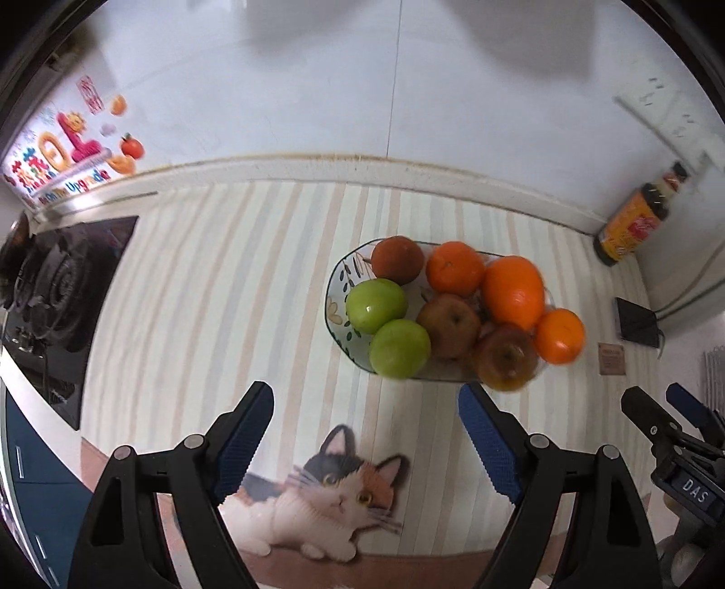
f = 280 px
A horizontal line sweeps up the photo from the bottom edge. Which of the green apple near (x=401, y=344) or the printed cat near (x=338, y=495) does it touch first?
The printed cat
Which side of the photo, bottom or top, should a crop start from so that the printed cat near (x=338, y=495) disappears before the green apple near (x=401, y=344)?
Bottom
